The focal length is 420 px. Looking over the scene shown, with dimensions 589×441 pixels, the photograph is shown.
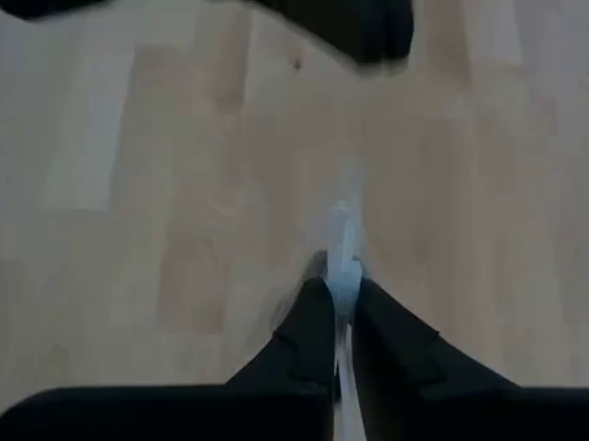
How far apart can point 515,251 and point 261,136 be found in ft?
0.616

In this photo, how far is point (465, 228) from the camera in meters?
0.281

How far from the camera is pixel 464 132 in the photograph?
0.305 m

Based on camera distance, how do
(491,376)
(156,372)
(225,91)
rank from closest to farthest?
1. (491,376)
2. (156,372)
3. (225,91)

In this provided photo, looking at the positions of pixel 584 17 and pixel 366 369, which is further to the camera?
pixel 584 17

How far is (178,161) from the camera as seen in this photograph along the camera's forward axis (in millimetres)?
292

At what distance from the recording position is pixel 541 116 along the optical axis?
1.023 ft

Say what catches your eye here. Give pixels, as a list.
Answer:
- thin clear film [340, 272]

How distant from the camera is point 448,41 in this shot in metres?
0.332

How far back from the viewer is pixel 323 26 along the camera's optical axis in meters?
0.098

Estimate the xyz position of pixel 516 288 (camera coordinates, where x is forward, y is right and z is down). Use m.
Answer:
(0.269, 0.143, 0.044)

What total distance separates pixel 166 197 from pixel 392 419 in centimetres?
24.2

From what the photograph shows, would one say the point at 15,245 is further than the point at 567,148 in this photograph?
No

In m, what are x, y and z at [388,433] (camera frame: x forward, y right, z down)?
(0.070, 0.016, 0.036)

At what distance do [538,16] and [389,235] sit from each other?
0.766 ft

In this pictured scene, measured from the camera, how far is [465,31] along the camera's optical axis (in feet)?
1.102

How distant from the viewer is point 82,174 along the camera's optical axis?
11.29 inches

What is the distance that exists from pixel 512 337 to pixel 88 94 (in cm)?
33.1
